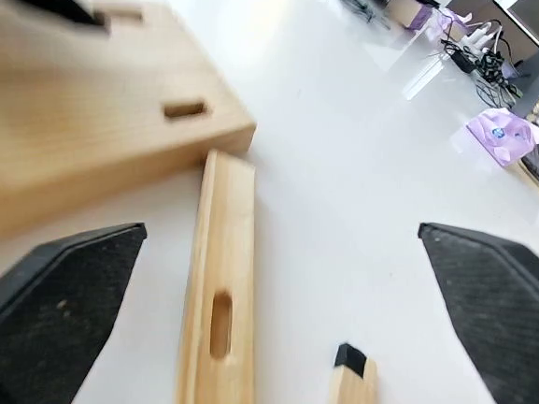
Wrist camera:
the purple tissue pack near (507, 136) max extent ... 12.0 cm
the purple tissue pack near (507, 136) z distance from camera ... 55.6 cm
